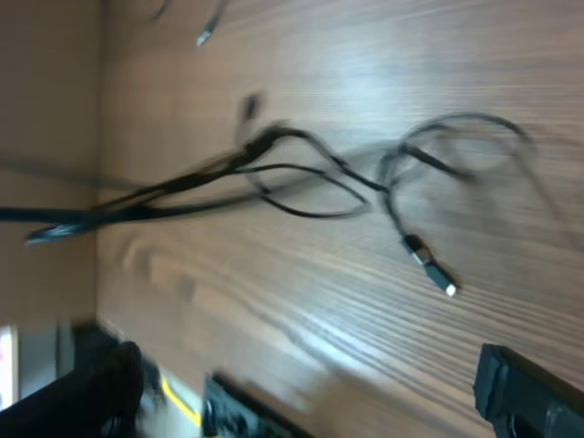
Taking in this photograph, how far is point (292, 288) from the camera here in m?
0.464

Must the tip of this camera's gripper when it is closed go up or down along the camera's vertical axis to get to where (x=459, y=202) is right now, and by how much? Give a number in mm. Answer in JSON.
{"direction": "up", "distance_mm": 49}

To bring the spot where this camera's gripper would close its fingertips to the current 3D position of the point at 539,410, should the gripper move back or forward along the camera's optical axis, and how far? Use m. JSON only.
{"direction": "back", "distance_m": 0.024}

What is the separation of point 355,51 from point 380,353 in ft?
0.991

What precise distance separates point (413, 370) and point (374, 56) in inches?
11.91

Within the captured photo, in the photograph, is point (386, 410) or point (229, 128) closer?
point (386, 410)

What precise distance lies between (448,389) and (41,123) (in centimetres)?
75.4

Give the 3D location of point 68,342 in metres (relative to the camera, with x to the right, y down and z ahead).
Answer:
(-1.206, 0.670, 2.204)

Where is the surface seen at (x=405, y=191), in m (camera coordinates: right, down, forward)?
(0.106, -0.025, 0.361)

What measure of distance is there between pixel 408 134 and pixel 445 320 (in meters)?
0.171

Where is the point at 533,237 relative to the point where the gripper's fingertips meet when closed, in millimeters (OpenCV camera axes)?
(181, -20, 197)

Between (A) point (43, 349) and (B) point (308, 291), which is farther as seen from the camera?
(A) point (43, 349)

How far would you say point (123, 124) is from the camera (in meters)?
0.715

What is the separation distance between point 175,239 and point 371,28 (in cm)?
41.6

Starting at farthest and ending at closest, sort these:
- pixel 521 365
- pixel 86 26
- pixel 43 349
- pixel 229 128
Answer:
pixel 43 349 → pixel 86 26 → pixel 229 128 → pixel 521 365

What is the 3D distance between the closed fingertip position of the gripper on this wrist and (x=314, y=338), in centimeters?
36.7

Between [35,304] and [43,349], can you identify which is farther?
[43,349]

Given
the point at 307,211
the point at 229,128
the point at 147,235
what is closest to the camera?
the point at 307,211

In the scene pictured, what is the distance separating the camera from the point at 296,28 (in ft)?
1.441

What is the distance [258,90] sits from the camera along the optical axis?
1.584 ft

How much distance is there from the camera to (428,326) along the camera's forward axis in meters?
0.353

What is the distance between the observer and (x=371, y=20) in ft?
1.230

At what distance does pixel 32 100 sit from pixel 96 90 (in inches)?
4.35

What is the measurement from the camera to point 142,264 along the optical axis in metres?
0.695

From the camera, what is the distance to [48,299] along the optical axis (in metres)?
0.771

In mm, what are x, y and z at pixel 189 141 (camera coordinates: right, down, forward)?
(-148, -112, 583)

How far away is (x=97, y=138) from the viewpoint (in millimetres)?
784
